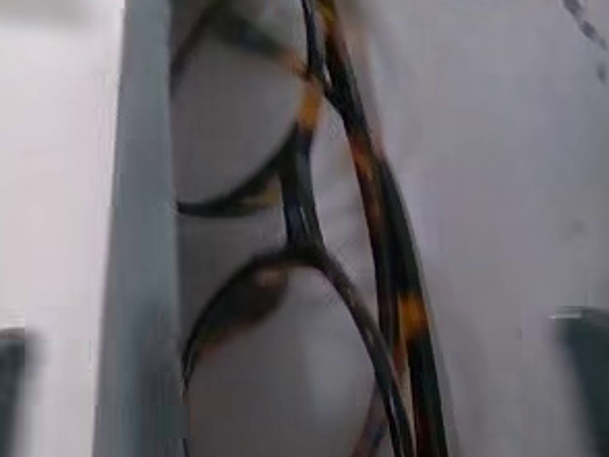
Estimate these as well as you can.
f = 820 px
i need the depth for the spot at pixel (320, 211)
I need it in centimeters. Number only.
15
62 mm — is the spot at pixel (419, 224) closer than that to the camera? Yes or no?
No
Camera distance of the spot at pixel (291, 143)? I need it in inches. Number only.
6
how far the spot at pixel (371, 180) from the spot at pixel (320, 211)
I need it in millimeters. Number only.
11
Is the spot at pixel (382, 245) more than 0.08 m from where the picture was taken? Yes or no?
Yes
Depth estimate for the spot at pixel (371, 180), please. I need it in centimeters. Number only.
15
